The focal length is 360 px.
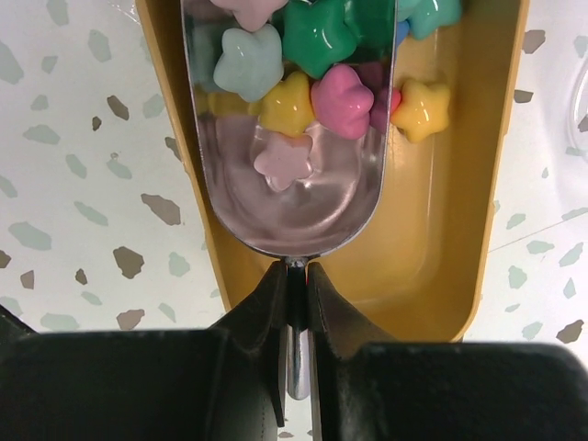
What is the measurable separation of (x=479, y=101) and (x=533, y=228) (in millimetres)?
90

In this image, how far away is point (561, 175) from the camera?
165mm

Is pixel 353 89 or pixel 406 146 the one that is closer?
pixel 353 89

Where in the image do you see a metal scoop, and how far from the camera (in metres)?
(289, 207), 0.133 metres

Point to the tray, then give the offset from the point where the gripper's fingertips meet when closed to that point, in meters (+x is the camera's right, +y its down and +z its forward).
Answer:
[450,230], offset (0.068, -0.016, 0.012)

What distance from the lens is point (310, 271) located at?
0.13 metres

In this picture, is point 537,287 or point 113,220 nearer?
point 113,220

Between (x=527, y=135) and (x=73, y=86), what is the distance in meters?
0.19

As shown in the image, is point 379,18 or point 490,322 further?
point 490,322

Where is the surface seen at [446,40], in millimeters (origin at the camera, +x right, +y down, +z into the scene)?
(53, -68, 131)

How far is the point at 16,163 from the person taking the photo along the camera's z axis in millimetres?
157

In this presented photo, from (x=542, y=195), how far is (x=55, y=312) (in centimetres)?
26.2

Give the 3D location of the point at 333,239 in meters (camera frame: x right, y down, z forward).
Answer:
(0.011, 0.005, 0.131)

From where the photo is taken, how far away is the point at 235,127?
0.12 metres

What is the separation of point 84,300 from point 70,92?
11.2 cm

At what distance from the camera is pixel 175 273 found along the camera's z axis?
0.19 m

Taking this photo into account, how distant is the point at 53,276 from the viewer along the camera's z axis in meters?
0.19

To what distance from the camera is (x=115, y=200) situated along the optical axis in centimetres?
16.7

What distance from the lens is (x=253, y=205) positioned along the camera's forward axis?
0.429 ft
